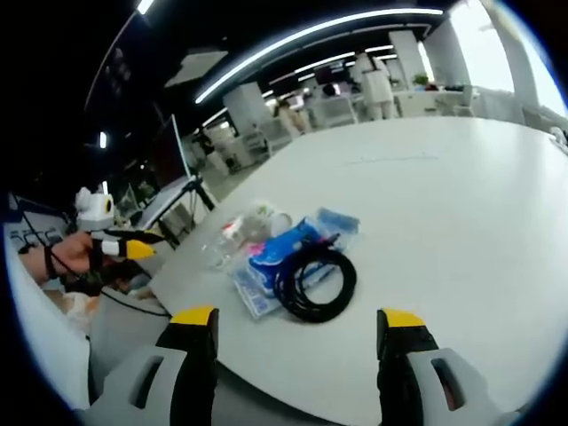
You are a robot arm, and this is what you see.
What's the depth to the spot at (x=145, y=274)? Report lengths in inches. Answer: 52.3 inches
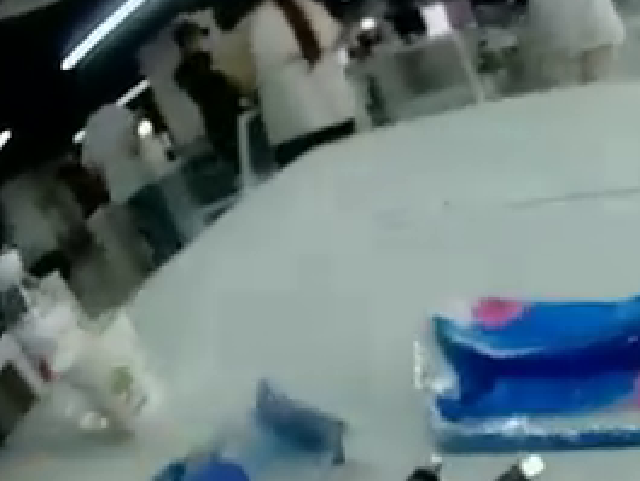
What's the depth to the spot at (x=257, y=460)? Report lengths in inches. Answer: 10.0 inches
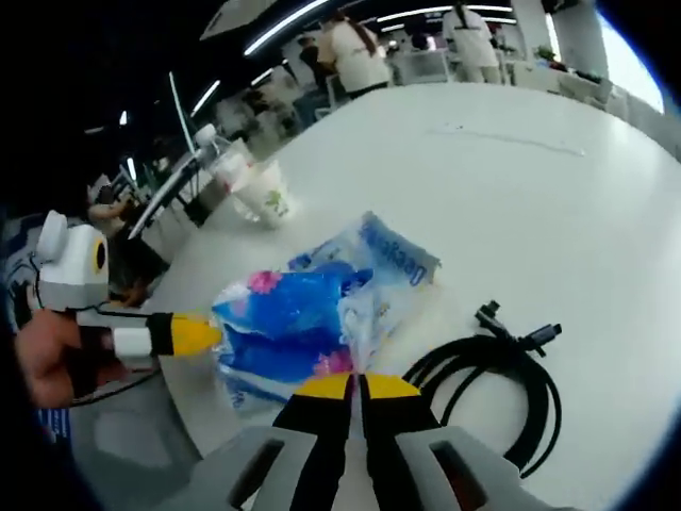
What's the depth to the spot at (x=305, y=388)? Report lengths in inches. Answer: 3.3 inches
